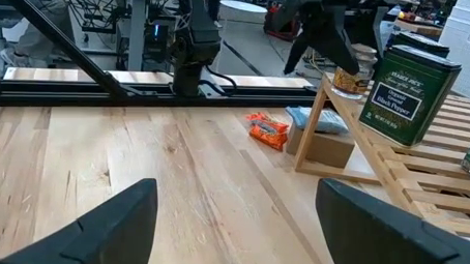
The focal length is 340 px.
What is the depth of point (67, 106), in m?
0.623
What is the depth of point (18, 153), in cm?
48.3
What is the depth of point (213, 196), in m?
0.473
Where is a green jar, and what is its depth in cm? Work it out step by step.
Pixel: (415, 75)
Edges: (386, 135), (427, 53)
Span in pixels = sqrt((427 - 386)**2 + (135 - 53)**2) = 92 px
Actual span ~ 8.2 cm
Distance = focal length * actual span / span in pixels = 340 * 8.2 / 92 = 30.3 cm
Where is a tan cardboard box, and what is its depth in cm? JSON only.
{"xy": [330, 149], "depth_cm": 57.0}
